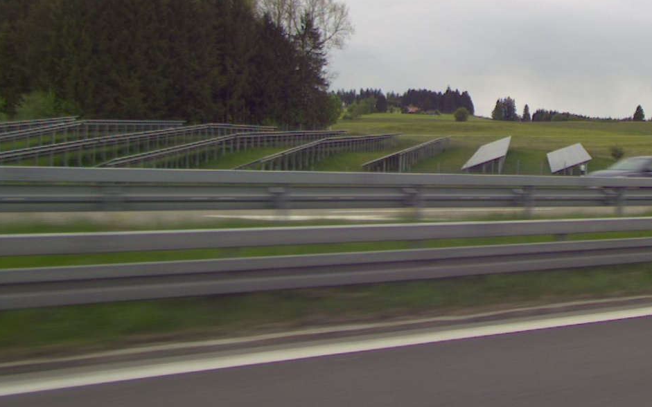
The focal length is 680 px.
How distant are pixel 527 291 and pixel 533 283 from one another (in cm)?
12

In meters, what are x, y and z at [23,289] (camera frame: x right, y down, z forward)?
(-2.29, 0.64, 5.89)

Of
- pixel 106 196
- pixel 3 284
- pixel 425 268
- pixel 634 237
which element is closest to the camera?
pixel 3 284

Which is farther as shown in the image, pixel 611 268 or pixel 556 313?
pixel 611 268

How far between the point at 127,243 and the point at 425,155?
212ft

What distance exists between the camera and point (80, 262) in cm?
703

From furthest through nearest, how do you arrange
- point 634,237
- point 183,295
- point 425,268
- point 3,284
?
point 634,237 > point 425,268 > point 183,295 > point 3,284

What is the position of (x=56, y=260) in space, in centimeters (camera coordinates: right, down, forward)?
(-257, 53, 734)

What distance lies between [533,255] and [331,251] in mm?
2482

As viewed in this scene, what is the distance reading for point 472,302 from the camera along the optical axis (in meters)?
6.98

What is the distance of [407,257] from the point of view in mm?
6943

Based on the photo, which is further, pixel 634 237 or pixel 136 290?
pixel 634 237

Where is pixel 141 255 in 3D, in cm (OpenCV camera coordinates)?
(-173, 47, 707)

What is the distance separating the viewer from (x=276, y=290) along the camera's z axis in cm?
675

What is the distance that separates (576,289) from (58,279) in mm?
5162

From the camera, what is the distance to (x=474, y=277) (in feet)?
24.4

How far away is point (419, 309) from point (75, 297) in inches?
119

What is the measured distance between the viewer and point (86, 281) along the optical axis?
606 centimetres

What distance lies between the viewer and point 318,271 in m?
6.65

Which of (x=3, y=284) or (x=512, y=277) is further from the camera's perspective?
(x=512, y=277)

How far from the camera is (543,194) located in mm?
11002

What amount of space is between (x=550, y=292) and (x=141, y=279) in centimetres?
418

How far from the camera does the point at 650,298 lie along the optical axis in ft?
25.0
